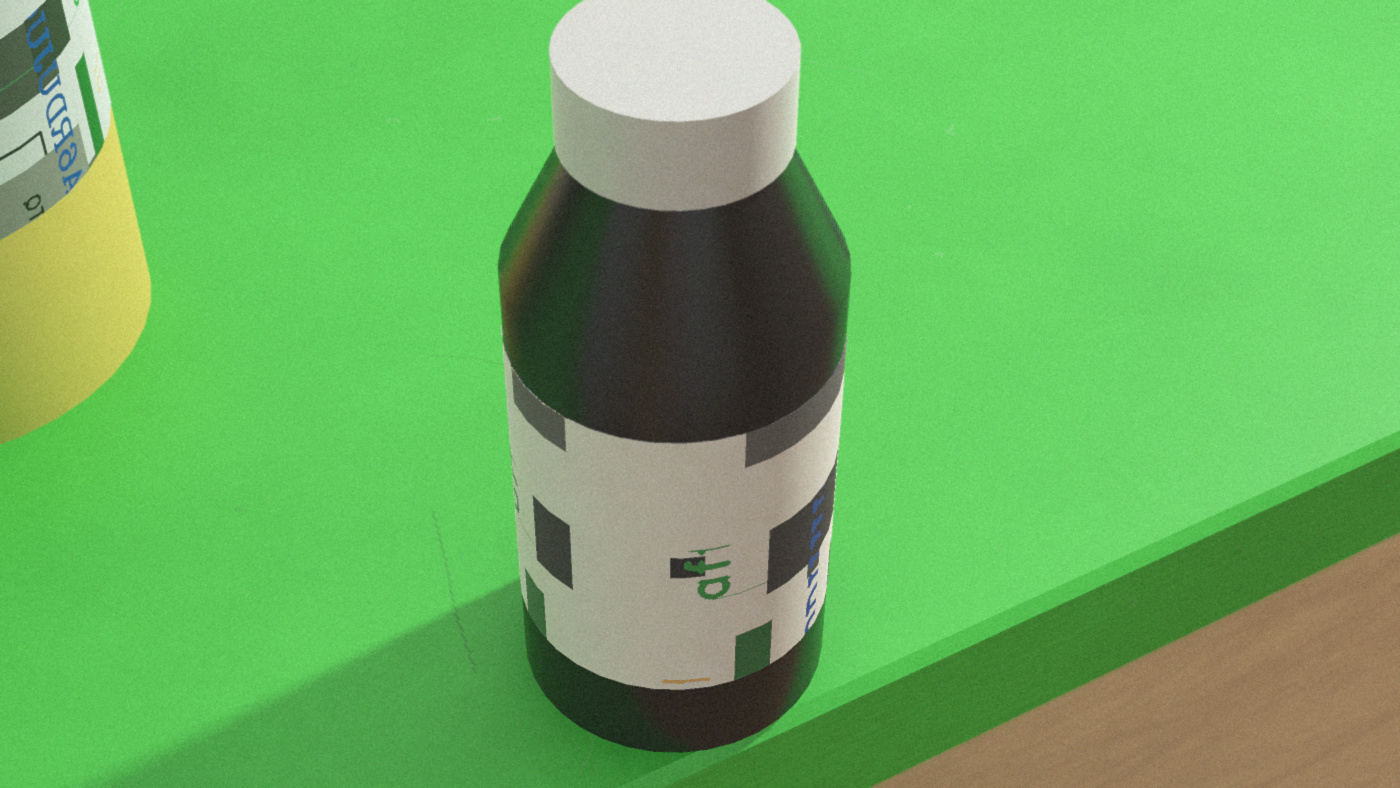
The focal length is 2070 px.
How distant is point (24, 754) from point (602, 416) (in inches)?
4.31

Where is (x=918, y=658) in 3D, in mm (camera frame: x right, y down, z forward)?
(34, 41, 320)

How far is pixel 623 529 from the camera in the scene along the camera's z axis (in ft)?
0.896

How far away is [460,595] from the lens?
1.073 ft

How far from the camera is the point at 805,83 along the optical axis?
429 mm

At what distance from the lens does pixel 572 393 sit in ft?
0.854

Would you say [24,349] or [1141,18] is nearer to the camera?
[24,349]

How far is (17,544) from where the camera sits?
0.334 meters

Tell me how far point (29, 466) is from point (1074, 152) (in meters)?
0.207

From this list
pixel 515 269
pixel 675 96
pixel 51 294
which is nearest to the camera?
pixel 675 96

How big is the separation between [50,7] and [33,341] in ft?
0.187

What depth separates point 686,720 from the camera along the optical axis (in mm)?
300

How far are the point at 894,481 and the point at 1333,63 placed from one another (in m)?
0.159

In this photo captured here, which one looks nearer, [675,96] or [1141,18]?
[675,96]

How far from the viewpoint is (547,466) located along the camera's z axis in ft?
0.898

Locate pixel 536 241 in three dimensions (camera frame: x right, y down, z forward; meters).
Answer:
(-0.020, -0.019, 0.258)

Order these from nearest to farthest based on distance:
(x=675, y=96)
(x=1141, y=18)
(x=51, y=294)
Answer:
(x=675, y=96) → (x=51, y=294) → (x=1141, y=18)

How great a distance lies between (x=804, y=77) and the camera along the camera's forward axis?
1.412 ft

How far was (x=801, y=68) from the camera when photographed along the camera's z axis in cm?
43.3

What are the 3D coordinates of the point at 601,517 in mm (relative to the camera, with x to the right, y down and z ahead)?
(-13, 16, 273)

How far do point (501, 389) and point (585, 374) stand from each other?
0.107m

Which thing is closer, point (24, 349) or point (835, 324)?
point (835, 324)

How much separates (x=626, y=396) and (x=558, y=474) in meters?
0.022
